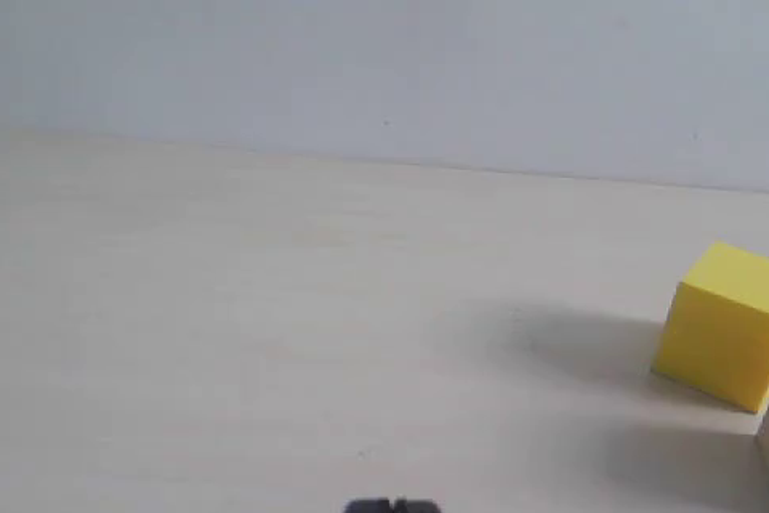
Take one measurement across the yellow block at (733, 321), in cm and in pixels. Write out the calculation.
True span ≈ 8.2 cm
Edge pixels: (703, 392), (761, 256)
Span in pixels = √((761 - 703)² + (392 - 256)²) = 148 px
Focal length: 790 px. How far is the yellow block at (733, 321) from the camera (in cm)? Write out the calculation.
Distance = focal length · true span / span in pixels = 790 · 8.2 / 148 = 43.8 cm
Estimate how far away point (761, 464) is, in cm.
39.2
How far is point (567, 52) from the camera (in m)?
0.604
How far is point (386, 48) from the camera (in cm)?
60.8
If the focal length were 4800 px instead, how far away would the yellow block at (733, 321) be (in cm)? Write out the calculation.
Distance = focal length · true span / span in pixels = 4800 · 8.2 / 148 = 265.9 cm
